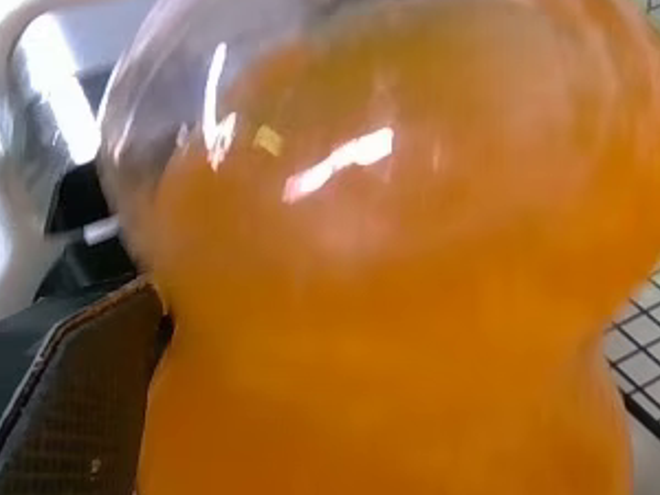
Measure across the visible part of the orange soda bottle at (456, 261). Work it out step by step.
Physical size ≈ 5.5 cm
Opposite edges: (141, 261), (658, 261)
Size in the image = 658 - 141 = 517 px
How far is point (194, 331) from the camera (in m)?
0.089
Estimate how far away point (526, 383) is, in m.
0.091
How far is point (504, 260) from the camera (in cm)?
8.0
